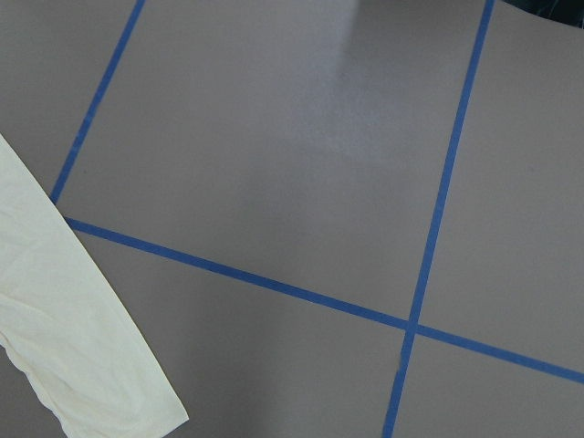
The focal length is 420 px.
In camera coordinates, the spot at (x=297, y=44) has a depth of 20 inches.
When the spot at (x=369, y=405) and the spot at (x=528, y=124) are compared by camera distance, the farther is the spot at (x=528, y=124).
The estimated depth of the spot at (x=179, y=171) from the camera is 18 inches.
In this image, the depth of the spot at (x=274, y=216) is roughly 18 inches.
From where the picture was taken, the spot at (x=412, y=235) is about 18 inches away.
